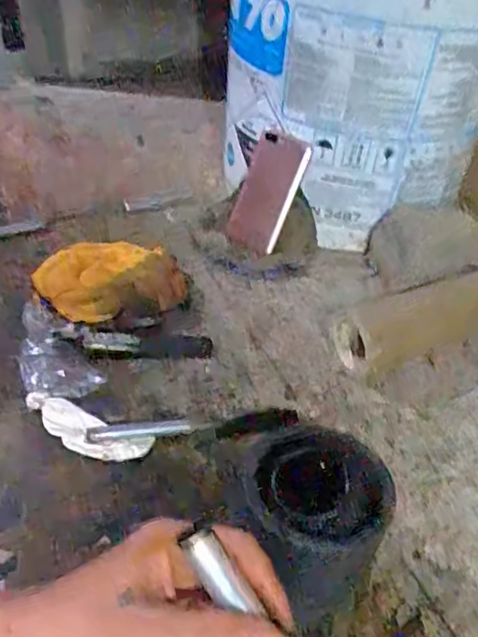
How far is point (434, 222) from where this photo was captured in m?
0.773

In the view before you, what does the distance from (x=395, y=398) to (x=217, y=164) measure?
49.7cm

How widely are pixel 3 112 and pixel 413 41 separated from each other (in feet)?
2.055

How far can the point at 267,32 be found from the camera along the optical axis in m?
0.739

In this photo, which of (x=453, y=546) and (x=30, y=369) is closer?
(x=453, y=546)

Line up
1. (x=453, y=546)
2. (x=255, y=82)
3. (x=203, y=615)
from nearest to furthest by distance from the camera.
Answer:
(x=203, y=615)
(x=453, y=546)
(x=255, y=82)

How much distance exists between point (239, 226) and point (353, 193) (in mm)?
149

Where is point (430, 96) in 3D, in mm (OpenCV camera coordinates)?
(214, -246, 692)

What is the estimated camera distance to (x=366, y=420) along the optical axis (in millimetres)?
584

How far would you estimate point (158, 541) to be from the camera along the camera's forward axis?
297 millimetres

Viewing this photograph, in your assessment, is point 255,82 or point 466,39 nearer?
point 466,39

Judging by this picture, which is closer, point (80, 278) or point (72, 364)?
point (72, 364)

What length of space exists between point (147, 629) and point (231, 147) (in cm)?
71.1

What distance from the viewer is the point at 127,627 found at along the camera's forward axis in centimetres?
26.6

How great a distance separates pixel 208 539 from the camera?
28.2 centimetres

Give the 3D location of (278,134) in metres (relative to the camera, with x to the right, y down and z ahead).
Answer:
(0.048, -0.217, 0.744)

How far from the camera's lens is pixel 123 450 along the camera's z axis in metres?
0.511

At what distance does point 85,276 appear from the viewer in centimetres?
67.8

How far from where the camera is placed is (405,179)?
2.499 ft

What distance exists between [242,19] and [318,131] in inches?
6.19

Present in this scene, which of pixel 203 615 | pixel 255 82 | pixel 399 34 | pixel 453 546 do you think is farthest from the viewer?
pixel 255 82

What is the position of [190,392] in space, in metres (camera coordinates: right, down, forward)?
(-0.046, 0.073, 0.585)

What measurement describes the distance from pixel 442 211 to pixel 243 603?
0.613 m
